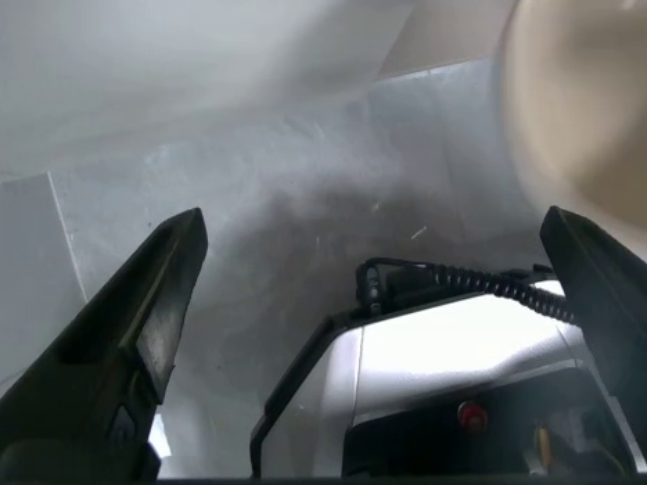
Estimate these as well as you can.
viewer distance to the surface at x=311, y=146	632mm
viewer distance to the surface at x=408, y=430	446mm
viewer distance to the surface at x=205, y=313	656mm
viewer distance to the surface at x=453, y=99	640mm
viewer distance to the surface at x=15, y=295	518mm
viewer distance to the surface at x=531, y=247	674mm
